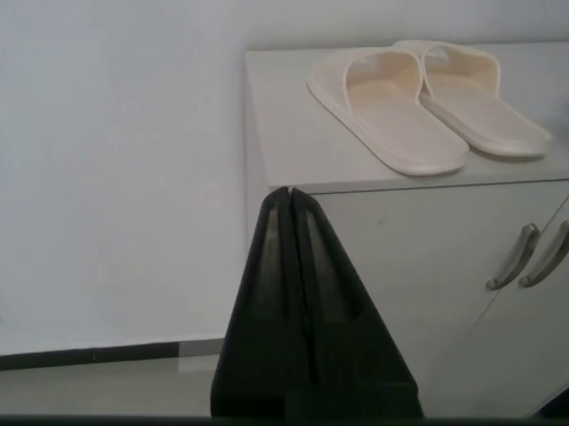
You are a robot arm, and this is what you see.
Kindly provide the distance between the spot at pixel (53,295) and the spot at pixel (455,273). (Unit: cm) roughly 74.2 cm
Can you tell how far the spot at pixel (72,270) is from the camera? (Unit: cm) roughly 72.1 cm
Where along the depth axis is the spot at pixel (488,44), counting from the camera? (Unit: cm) roughly 53.8 cm
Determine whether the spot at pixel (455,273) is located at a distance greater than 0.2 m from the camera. yes
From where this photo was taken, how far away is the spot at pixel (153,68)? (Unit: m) roughly 0.520 m
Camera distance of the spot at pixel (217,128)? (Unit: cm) roughly 58.6 cm
